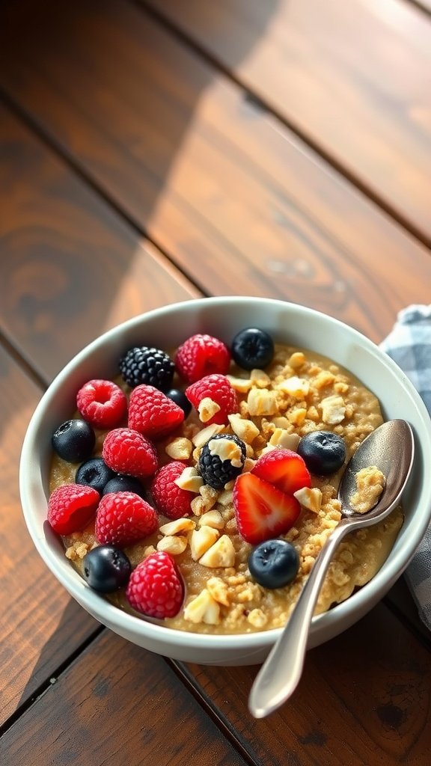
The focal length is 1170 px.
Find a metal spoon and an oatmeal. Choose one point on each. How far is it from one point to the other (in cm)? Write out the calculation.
Metal spoon: pixel (297, 627), depth ≈ 41.0 cm
Oatmeal: pixel (252, 480), depth ≈ 45.3 cm
Gap in the image plane ≈ 5.0 cm
Depth gap = 45.3 - 41.0 = 4.3 cm
Total distance = √(gap in the image plane² + depth gap²) = √(5.0² + 4.3²) = 6.6 cm
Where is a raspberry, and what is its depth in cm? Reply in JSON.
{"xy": [156, 586], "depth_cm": 43.5}
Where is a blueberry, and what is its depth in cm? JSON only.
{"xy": [274, 563], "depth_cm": 43.5}
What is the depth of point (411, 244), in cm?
59.0
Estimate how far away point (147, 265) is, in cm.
59.3
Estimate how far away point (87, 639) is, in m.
0.483
